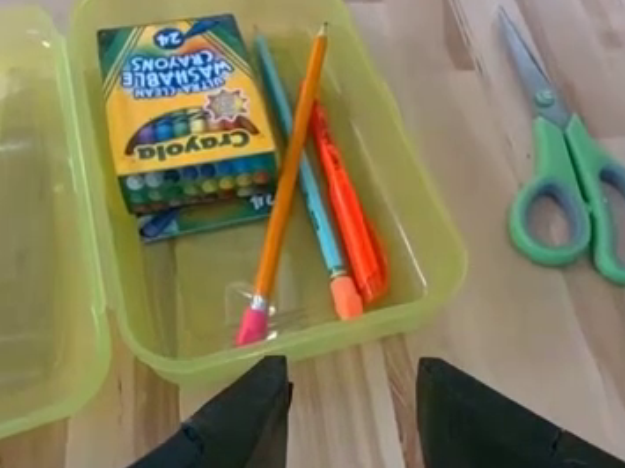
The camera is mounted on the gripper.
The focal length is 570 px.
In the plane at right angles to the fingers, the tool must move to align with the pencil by 20 millimetres left and 13 millimetres up.
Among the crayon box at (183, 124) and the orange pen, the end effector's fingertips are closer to the orange pen.
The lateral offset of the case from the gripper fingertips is 57 millimetres left.
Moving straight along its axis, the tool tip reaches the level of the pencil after 173 millimetres.
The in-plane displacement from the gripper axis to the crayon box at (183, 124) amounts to 69 millimetres left and 36 millimetres up.
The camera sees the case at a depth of 250 millimetres.
